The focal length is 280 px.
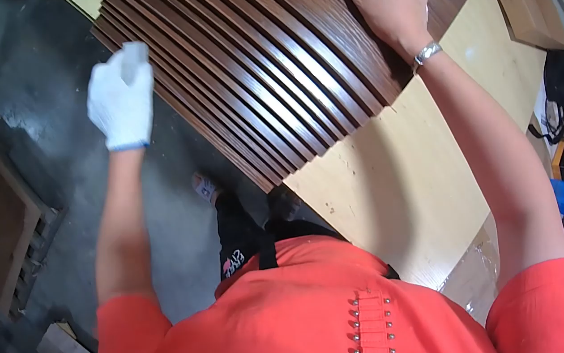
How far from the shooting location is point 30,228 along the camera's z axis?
998 mm

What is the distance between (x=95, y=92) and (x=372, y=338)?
1.369 feet

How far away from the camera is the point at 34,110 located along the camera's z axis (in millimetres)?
1078

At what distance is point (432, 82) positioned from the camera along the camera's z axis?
0.241 m

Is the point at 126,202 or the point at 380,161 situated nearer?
the point at 126,202

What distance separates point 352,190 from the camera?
0.456 meters

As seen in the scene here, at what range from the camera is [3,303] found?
3.058 ft

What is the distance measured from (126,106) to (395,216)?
470 millimetres

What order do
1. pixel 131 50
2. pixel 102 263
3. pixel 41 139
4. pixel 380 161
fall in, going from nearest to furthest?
pixel 102 263, pixel 131 50, pixel 380 161, pixel 41 139

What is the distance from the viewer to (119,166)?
304 mm

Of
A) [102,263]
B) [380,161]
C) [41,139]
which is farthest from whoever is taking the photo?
[41,139]

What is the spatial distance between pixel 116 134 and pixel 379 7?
0.344m

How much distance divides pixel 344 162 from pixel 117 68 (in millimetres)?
375

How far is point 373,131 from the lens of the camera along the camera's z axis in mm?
450

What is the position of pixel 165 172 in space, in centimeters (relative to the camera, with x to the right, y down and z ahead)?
(-54.4, -1.6, 120.6)

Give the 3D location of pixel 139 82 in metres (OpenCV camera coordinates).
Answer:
(-0.187, -0.125, 0.315)

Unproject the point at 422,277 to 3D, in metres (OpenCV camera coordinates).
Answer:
(0.305, 0.214, 0.506)

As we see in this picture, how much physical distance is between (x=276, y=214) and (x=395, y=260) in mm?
856

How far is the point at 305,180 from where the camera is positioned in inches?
17.37

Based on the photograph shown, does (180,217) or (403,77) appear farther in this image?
(180,217)

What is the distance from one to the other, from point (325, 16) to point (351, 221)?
32.6 cm

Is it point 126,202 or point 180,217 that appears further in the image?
point 180,217

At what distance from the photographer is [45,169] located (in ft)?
3.590
